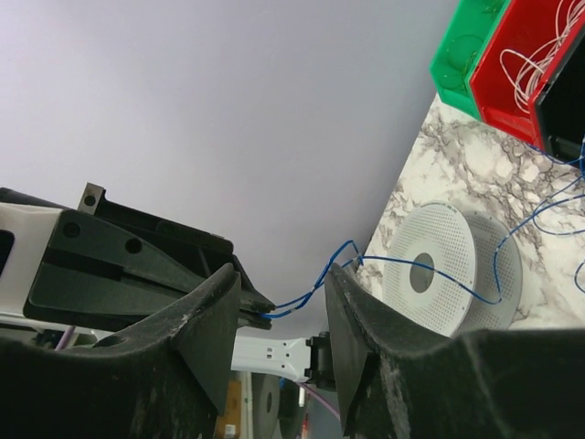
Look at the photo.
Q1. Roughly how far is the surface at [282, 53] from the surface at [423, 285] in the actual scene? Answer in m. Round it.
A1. ~0.47 m

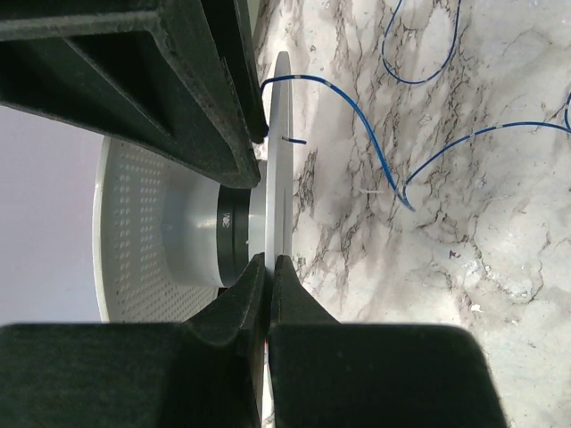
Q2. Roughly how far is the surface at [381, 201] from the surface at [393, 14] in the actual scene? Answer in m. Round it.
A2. ~0.16 m

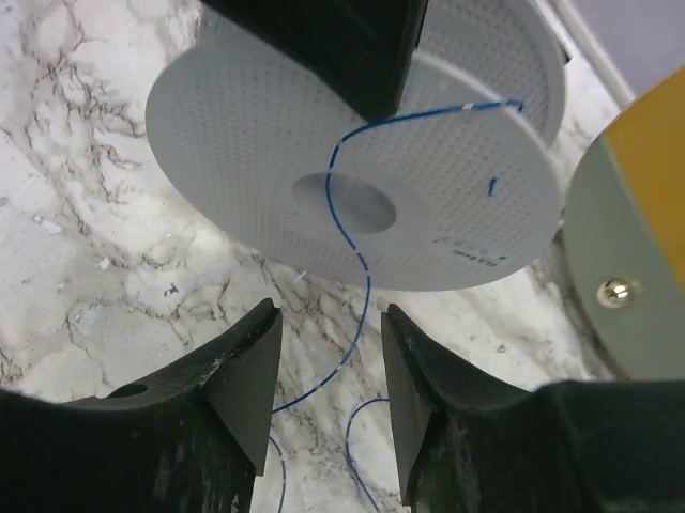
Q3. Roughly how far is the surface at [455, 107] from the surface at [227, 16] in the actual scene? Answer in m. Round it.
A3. ~0.07 m

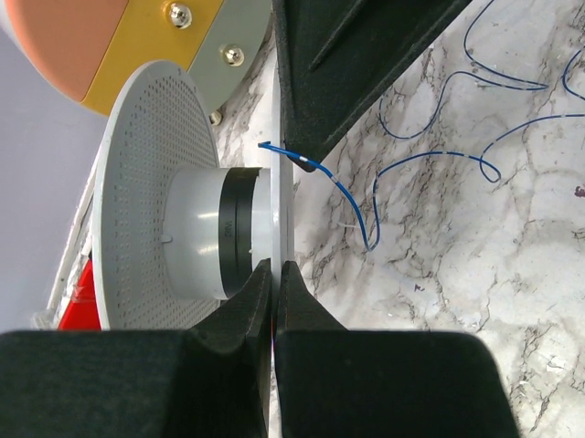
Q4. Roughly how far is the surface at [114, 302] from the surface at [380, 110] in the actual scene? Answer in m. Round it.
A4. ~0.32 m

